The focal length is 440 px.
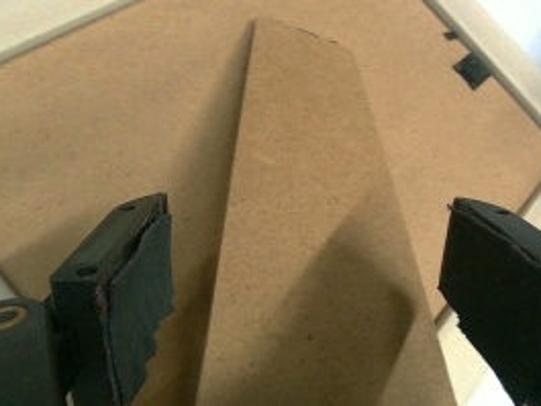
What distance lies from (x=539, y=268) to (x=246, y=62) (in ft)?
0.408

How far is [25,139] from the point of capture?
0.131m

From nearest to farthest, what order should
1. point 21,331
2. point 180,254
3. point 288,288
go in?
1. point 21,331
2. point 288,288
3. point 180,254

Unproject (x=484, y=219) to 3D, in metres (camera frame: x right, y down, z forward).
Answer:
(0.043, 0.003, 0.088)

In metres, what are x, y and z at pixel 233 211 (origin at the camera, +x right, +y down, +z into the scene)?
(-0.008, 0.002, 0.102)

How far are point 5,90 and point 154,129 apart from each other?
0.045 metres

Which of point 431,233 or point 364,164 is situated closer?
point 364,164

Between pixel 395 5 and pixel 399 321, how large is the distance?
0.529 feet

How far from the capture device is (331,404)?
0.076m

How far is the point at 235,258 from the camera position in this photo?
0.286 feet

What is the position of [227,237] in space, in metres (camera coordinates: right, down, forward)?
(-0.009, 0.007, 0.090)

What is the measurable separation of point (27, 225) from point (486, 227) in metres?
0.117

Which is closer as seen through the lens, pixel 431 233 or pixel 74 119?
pixel 74 119

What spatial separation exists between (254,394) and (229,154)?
0.294 ft

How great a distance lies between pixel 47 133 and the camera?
0.134 m

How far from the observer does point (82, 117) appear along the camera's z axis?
139 millimetres

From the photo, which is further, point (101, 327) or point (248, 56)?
point (248, 56)

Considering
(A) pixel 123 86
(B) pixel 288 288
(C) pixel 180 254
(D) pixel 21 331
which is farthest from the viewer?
(A) pixel 123 86

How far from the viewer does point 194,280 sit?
12.1 centimetres

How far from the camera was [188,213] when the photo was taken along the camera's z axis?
137mm

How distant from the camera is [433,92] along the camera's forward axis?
0.191 metres

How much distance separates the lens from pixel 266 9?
177mm

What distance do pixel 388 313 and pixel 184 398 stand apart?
0.066 meters
